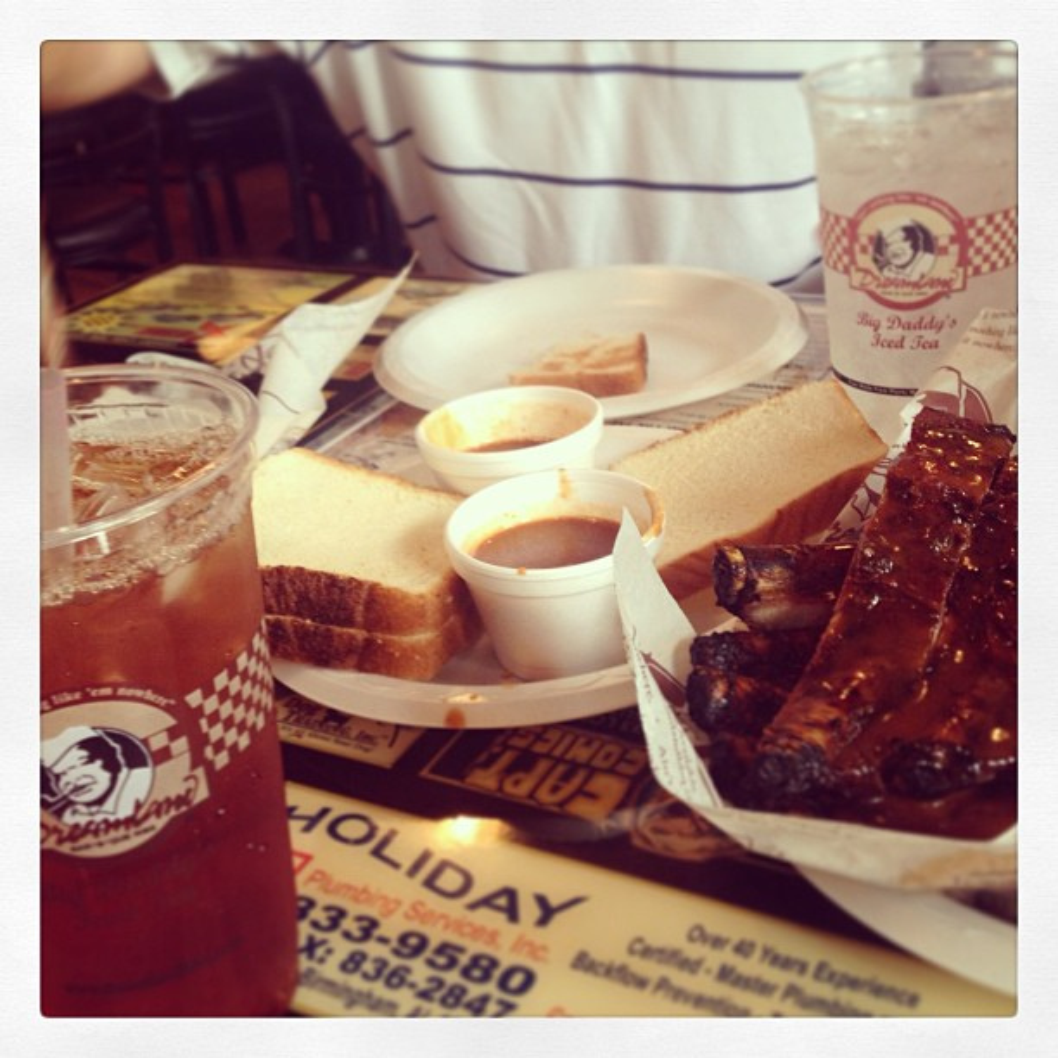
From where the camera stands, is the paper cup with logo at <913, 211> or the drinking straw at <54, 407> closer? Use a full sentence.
Between the paper cup with logo at <913, 211> and the drinking straw at <54, 407>, the one closer to the camera is the drinking straw.

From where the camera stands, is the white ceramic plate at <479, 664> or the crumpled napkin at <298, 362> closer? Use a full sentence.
Between the white ceramic plate at <479, 664> and the crumpled napkin at <298, 362>, the one closer to the camera is the white ceramic plate.

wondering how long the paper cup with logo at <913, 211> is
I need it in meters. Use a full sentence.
Judging from the image, the paper cup with logo at <913, 211> is about 0.136 m long.

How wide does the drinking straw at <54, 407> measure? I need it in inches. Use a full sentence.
A gripper closing on the drinking straw at <54, 407> needs an opening of about 0.2 in.

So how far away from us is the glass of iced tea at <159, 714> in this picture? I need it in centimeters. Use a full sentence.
From the viewpoint of this photo, the glass of iced tea at <159, 714> is 43.0 cm away.

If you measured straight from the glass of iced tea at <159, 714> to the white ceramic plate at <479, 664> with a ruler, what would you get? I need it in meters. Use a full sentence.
The glass of iced tea at <159, 714> and the white ceramic plate at <479, 664> sit about 0.161 m from each other.

